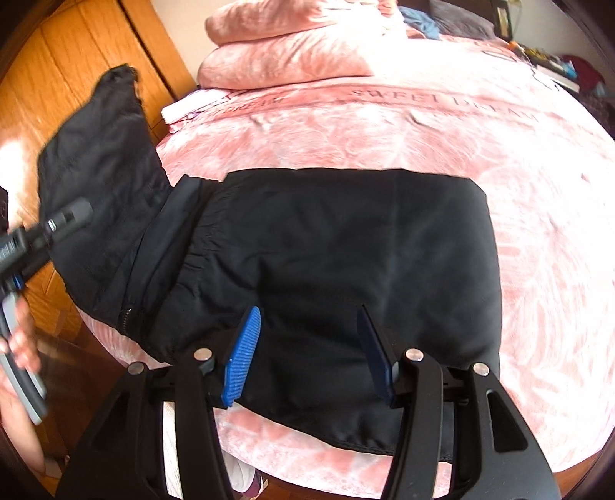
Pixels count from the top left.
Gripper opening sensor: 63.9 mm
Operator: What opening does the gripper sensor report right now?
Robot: 63.9 mm
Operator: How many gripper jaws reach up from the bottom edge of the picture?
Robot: two
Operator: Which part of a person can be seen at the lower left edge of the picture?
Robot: a hand
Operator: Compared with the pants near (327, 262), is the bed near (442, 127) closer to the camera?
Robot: nope
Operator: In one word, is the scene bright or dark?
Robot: Bright
